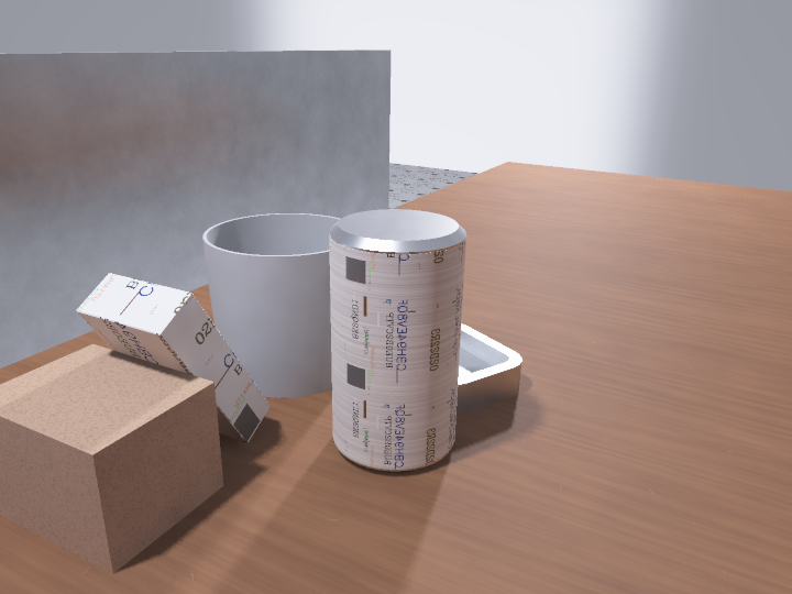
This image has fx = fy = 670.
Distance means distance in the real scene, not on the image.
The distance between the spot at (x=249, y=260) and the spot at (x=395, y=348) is 4.4 in.
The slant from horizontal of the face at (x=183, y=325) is 90 degrees.
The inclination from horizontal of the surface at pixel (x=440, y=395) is 90 degrees.
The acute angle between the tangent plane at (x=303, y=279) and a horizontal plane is 88 degrees.
